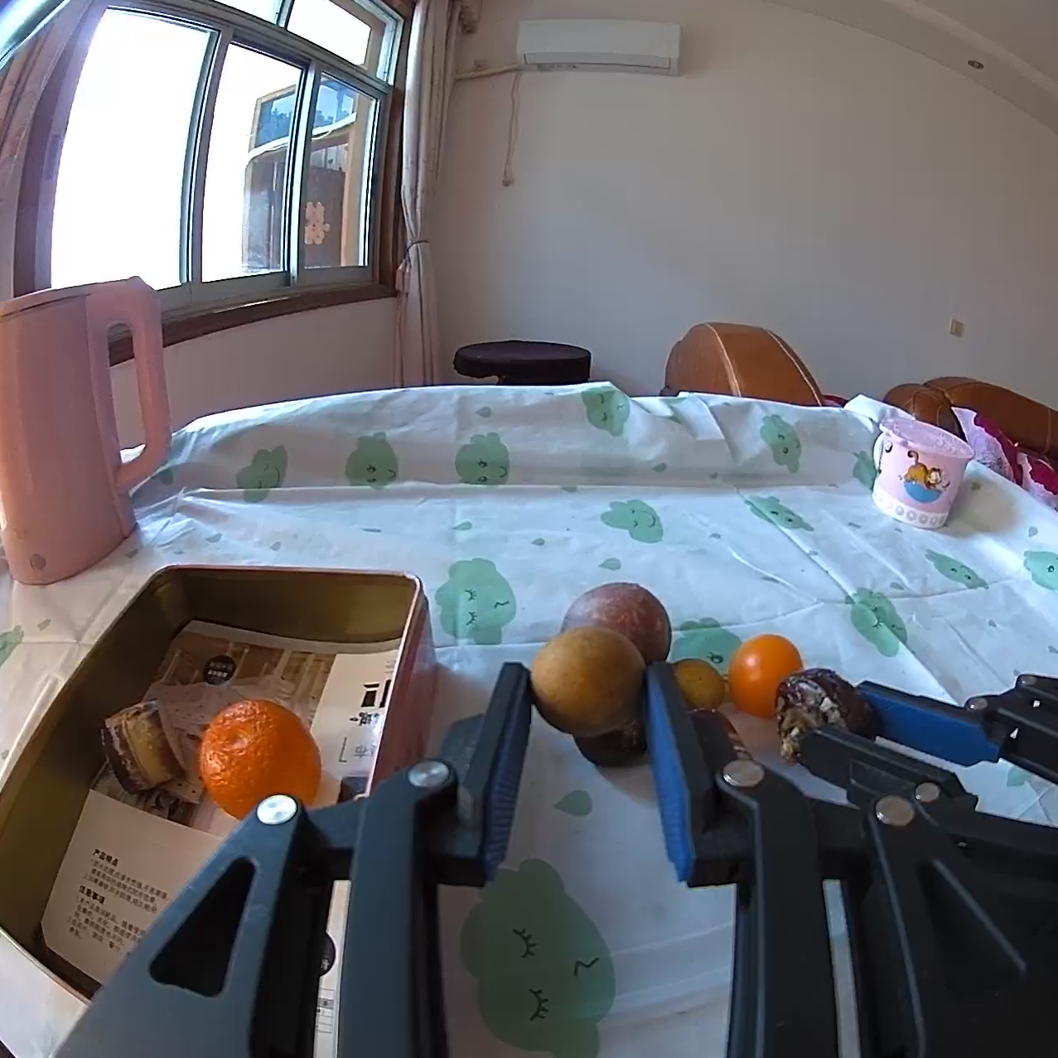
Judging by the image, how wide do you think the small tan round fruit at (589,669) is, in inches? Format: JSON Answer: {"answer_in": 1.0}
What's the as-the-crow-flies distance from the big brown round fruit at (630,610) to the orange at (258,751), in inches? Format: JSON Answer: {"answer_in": 5.8}
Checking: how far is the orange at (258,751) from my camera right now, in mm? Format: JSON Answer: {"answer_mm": 129}
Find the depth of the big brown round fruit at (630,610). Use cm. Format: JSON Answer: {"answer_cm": 20.1}
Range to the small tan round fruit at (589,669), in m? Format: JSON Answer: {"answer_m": 0.109}
